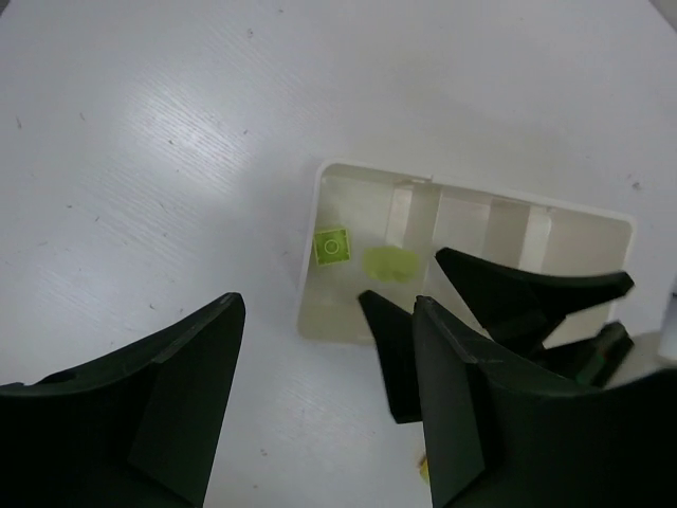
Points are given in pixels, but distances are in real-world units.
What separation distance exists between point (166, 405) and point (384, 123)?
354 millimetres

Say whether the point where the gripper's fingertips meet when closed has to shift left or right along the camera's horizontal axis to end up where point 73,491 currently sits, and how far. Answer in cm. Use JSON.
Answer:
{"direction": "left", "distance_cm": 3.4}

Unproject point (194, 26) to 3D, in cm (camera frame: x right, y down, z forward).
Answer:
(-12.2, -19.4, 34.7)

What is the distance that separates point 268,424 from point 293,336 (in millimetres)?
99

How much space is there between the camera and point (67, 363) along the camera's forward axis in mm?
377

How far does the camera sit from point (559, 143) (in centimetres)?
43.2

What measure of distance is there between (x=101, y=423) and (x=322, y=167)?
0.256m

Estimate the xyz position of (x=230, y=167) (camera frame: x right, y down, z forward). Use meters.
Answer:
(-0.097, -0.081, 0.373)

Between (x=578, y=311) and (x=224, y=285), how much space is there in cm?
28.9

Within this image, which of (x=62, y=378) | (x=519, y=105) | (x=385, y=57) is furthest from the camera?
(x=519, y=105)

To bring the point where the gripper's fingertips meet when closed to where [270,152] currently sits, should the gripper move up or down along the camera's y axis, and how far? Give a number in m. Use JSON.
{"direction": "up", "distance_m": 0.112}

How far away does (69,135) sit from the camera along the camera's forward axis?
1.127ft

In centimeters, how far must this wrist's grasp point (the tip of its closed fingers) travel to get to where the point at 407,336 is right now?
10.3

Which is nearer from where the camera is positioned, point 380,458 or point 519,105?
point 519,105

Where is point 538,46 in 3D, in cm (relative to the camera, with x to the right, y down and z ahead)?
(19.9, -21.1, 40.9)

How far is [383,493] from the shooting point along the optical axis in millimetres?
470

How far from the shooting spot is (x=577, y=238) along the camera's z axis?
41.4cm

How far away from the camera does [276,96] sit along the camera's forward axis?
370 millimetres

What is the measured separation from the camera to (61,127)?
1.119 ft

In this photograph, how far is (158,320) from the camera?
385 mm

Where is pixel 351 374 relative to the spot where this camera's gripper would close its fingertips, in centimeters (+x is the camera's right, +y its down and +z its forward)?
(2.0, 10.4, 28.4)

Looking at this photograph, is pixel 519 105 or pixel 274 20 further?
pixel 519 105

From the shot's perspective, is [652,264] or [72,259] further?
[652,264]

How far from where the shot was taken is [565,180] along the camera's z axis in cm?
44.2

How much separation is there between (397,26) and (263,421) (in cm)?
40.4

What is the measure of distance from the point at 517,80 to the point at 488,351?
402 mm

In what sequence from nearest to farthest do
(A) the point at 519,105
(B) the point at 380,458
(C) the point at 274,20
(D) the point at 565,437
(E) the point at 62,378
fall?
(D) the point at 565,437 → (E) the point at 62,378 → (C) the point at 274,20 → (A) the point at 519,105 → (B) the point at 380,458
